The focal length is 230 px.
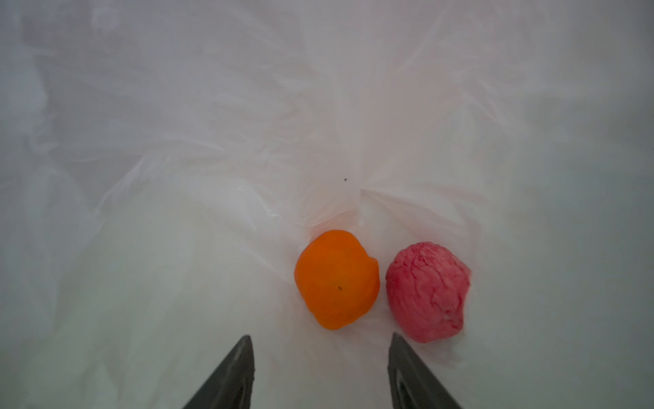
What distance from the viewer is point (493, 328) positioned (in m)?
0.197

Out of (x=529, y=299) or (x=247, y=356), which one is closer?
(x=247, y=356)

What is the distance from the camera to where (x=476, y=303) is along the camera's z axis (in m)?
0.211

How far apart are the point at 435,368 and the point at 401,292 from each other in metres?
0.059

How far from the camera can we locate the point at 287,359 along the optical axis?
0.627ft

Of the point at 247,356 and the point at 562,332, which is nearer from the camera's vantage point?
the point at 247,356

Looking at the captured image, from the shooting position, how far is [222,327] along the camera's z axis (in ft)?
0.698

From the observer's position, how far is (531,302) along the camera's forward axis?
0.683 feet

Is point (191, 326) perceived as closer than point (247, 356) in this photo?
No

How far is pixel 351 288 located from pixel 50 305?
31.6cm

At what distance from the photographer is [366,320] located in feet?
0.687

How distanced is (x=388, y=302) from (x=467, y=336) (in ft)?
0.220

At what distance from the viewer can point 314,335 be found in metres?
0.203

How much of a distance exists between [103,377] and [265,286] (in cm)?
14.5

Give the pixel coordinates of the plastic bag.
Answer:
(177, 142)

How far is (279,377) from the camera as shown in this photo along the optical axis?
18.3cm

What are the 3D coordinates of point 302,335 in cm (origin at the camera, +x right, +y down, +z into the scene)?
(-1.6, 9.9, 20.4)

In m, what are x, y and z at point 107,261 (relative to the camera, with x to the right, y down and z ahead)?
(-0.256, 0.050, 0.274)
